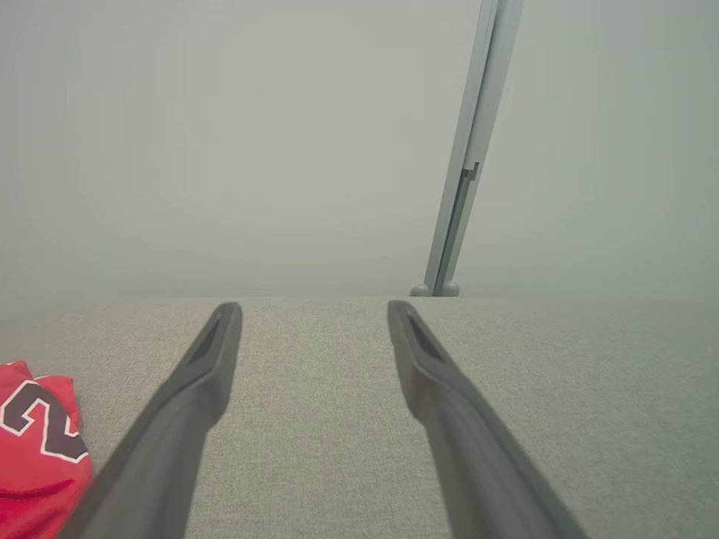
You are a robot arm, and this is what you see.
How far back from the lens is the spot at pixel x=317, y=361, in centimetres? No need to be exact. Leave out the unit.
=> 36
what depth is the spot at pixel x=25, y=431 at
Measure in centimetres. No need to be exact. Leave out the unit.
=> 22
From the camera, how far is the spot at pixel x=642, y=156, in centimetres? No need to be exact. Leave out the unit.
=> 81
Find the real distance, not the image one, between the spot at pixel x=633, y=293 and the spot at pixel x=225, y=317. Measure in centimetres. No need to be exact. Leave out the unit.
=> 112
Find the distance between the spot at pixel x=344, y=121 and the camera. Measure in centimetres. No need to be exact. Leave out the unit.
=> 66
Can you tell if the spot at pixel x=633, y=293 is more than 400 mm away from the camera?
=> yes
